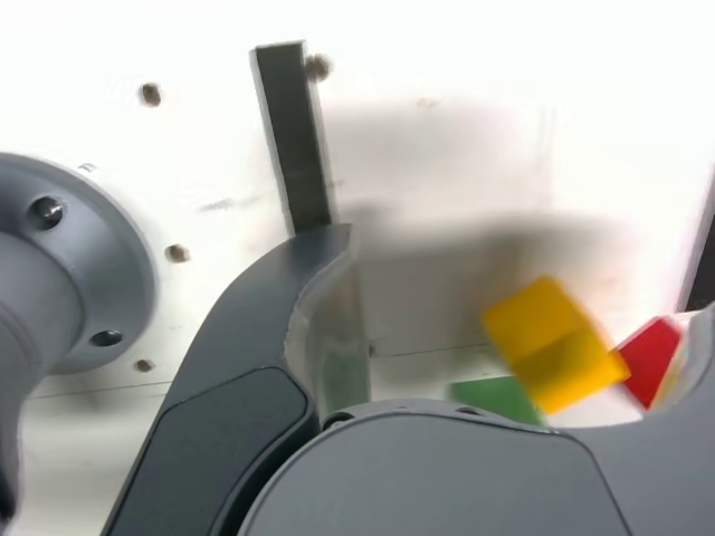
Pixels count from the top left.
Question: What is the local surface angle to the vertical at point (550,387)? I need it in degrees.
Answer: ~89 degrees

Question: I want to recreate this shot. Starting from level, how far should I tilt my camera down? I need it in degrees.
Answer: ~62 degrees

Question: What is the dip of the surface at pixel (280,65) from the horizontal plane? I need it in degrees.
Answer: ~0 degrees

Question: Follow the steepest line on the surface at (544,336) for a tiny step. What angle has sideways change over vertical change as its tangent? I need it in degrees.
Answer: ~17 degrees

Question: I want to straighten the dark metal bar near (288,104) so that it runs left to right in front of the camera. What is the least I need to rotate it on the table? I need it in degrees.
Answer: ~83 degrees

